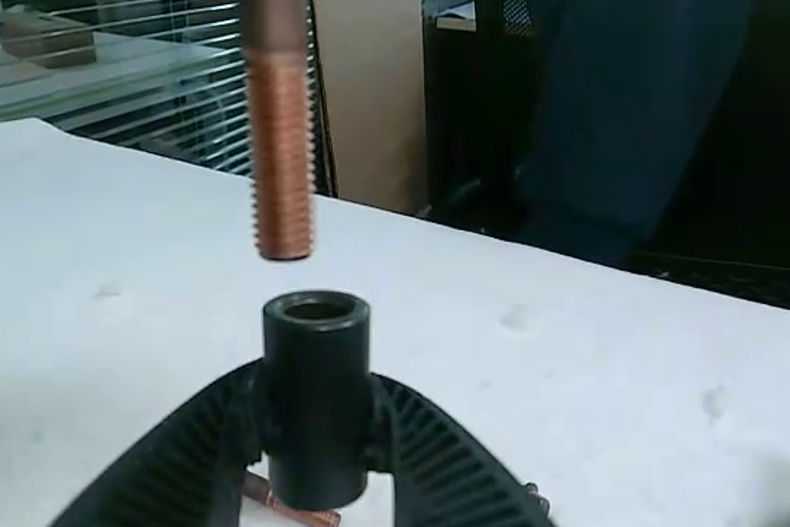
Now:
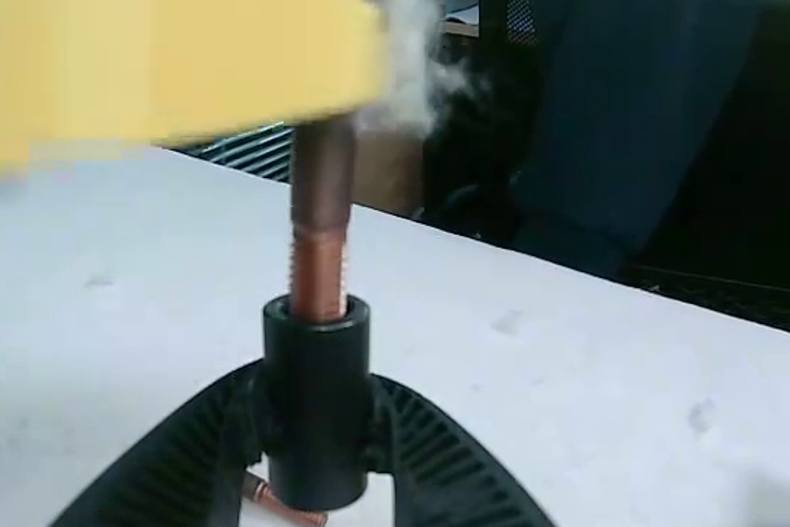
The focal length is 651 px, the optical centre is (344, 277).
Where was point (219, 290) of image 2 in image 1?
[224, 296]
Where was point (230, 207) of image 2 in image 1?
[234, 213]
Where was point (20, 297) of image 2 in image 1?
[28, 312]
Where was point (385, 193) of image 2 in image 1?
[389, 192]
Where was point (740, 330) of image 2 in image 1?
[751, 313]
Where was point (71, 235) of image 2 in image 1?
[77, 248]
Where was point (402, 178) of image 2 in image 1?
[407, 177]
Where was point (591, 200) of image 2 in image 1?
[594, 189]
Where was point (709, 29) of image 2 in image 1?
[706, 11]
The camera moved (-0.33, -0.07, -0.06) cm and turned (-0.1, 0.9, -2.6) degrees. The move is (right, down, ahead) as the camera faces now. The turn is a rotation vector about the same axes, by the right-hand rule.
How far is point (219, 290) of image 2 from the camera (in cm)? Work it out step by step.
In image 1: (224, 296)
Lens distortion: small
With the camera's turn undone = (224, 296) rotated by (0.1, -0.9, 2.6) degrees = (213, 289)
Parallax in x = 213 - 219 = -6 px, too small to triangulate
Estimated depth ~ 38.5 cm
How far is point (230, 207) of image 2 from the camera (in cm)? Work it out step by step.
In image 1: (234, 213)
Lens distortion: small
With the camera's turn undone = (234, 213) rotated by (0.1, -0.9, 2.6) degrees = (226, 207)
Parallax in x = 226 - 230 = -4 px, too small to triangulate
Estimated depth ~ 48.5 cm
